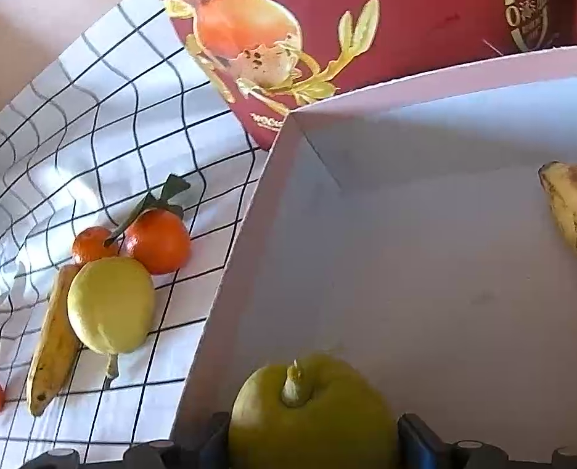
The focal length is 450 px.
Which has the lower depth value, the point at (18, 145) or the point at (499, 416)? Answer: The point at (499, 416)
In this photo, does the point at (291, 215) lie less than 5 inches from the point the shot was taken from? True or false? Answer: False
From the camera, how far is the point at (497, 143) in inches? Round it. Spell it out. Answer: Eight inches
